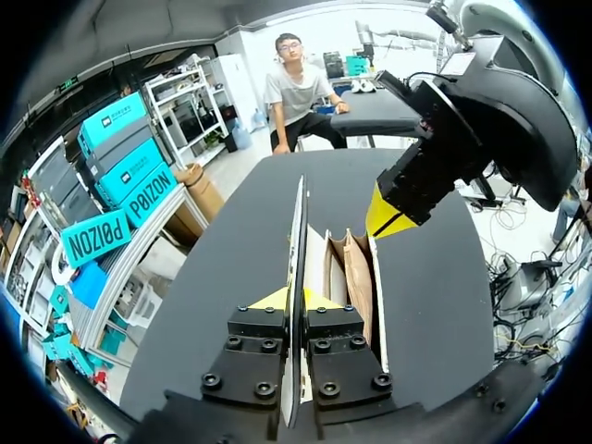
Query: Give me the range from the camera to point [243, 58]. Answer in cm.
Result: 326.5cm
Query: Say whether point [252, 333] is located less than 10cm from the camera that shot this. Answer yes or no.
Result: yes
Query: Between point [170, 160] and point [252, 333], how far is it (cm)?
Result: 290.9cm
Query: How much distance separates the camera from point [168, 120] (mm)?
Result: 2180mm
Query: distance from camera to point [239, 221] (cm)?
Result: 51.3cm
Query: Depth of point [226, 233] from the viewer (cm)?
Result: 49.2cm
